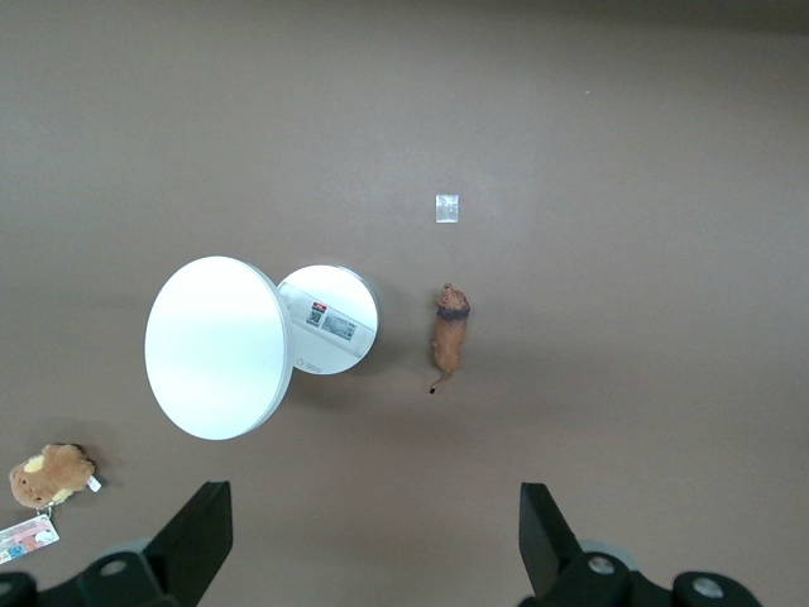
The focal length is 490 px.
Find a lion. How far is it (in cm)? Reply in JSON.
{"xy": [449, 338], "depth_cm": 49.7}
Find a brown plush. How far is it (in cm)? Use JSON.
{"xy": [51, 474], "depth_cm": 54.4}
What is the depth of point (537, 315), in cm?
55.0
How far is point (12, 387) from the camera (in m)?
0.563
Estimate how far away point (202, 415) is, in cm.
32.1
